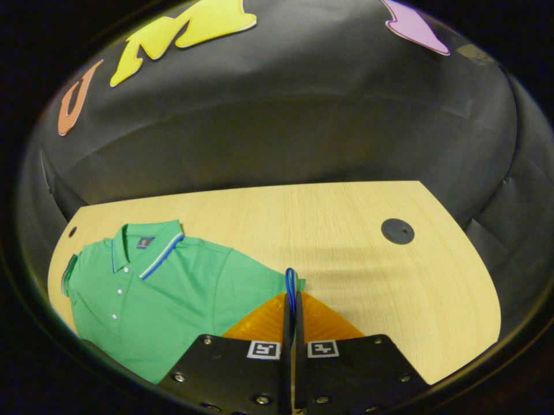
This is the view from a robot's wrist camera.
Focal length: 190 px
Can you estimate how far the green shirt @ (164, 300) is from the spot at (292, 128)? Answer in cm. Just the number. 34.9
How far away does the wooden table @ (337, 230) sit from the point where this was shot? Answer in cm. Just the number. 25.2
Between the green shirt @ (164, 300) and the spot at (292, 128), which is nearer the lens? green shirt @ (164, 300)
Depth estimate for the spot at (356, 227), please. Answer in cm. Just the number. 25.1
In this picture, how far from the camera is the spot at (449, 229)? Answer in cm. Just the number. 21.2
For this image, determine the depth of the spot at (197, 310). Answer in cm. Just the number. 16.6
